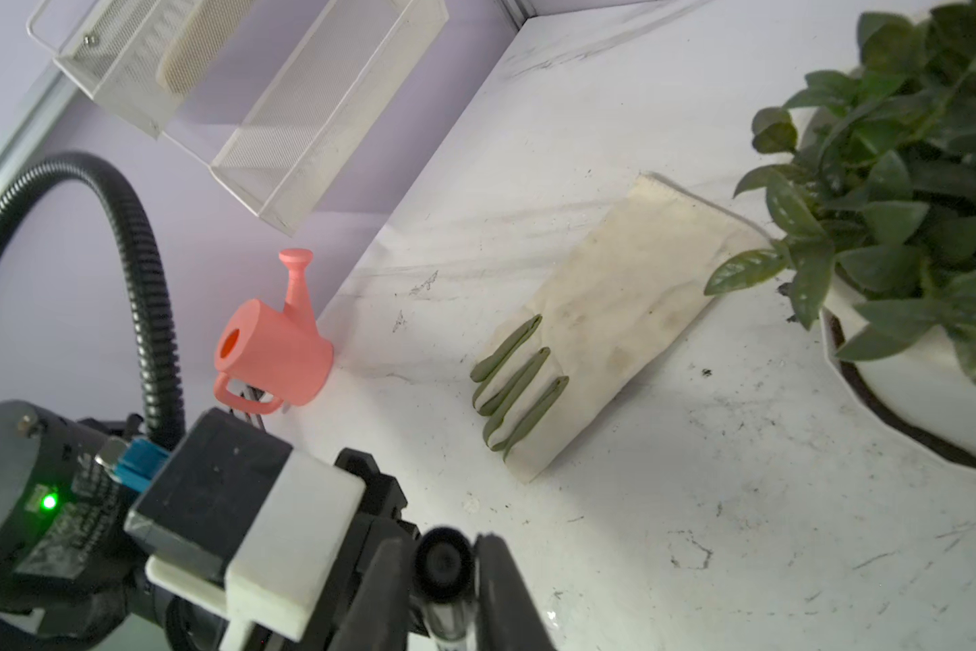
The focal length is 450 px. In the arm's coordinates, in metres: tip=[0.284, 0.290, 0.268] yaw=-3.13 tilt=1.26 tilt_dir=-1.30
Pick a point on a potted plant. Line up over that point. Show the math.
Potted plant: at (932, 188)
Going straight down, the gripper lands at: (721, 649)
Offset right in the image: about 0.136 m
Offset up in the image: about 0.093 m
Image right, in the arm's axes = (cos(yaw), sin(yaw)) = (cos(-3.13), sin(-3.13)) = (-1.000, -0.012)
Image up, in the arm's axes = (-sin(yaw), cos(yaw)) = (0.012, -1.000)
Move = offset right * image right + offset up * image up = 0.136 * (-1.000, -0.012) + 0.093 * (0.012, -1.000) = (-0.135, -0.095) m
Goal = tip + move = (0.284, 0.290) + (-0.135, -0.095) = (0.149, 0.195) m
Distance to move = sqrt((-0.135)^2 + (-0.095)^2) = 0.165 m
Lined up already (within 0.02 m)? 0.165 >= 0.02, so no
